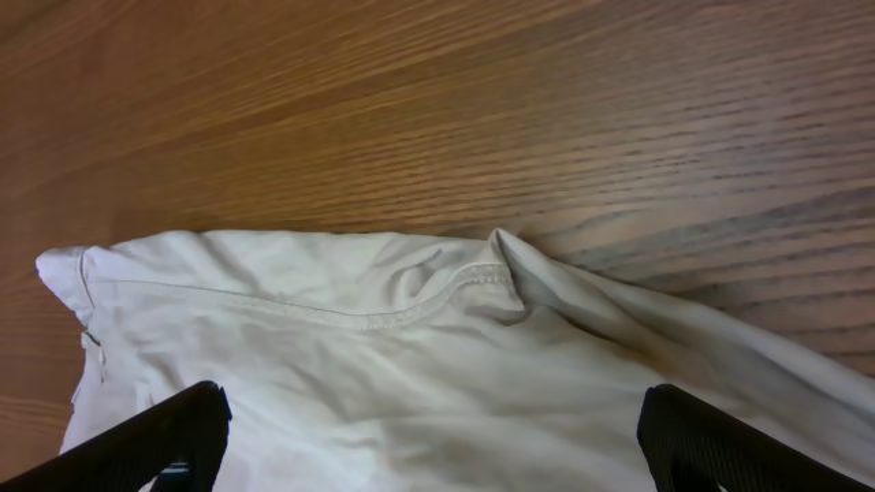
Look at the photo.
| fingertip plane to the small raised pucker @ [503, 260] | 11.1 cm. |
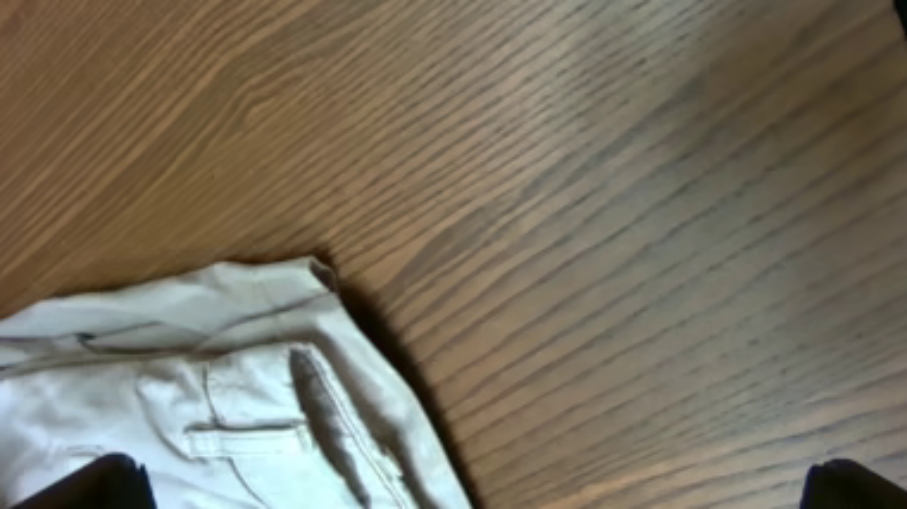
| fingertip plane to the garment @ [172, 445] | 18.4 cm. |
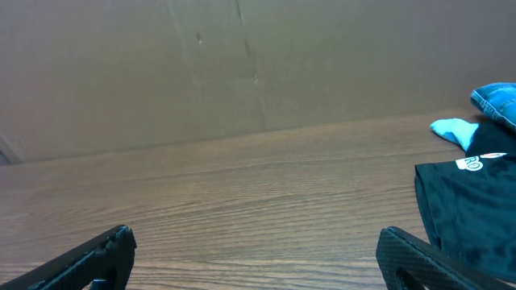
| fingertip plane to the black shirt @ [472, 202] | 17.9 cm. |
